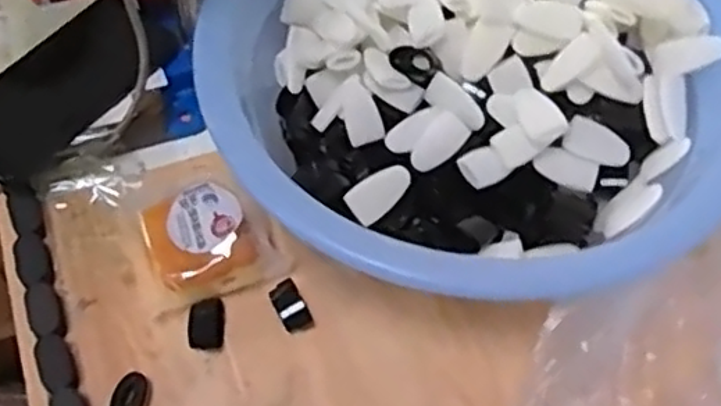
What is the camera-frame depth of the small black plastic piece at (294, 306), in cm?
51.1
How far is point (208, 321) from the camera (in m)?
0.498
